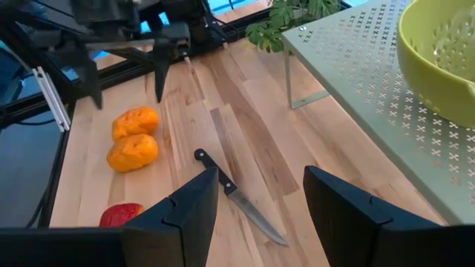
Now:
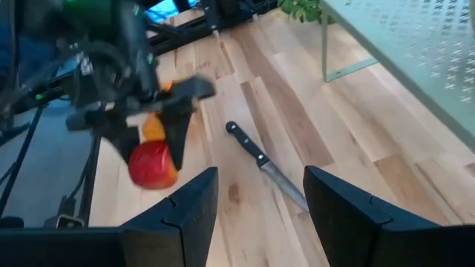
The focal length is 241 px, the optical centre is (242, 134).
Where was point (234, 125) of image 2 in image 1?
[203, 153]
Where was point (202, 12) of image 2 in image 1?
hidden
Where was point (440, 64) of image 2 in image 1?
[383, 101]
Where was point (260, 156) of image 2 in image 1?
[228, 184]
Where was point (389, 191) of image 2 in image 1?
hidden
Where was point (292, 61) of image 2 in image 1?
[260, 89]
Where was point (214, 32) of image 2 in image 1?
[186, 58]
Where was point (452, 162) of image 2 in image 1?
[405, 186]
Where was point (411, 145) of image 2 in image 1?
[369, 171]
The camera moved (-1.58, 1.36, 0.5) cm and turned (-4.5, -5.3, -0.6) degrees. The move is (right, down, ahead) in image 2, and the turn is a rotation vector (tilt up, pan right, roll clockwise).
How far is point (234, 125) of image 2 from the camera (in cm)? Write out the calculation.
In image 1: (203, 153)
Lens distortion: small
Without the rotation = (203, 153) rotated by (4.5, 5.3, 0.6) degrees = (226, 134)
Disparity in y = 134 − 125 = 9 px, too small to triangulate
Estimated depth ≈ 41.5 cm
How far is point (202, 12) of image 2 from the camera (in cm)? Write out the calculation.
In image 1: hidden, so can't triangulate
Estimated depth ≈ 68.4 cm
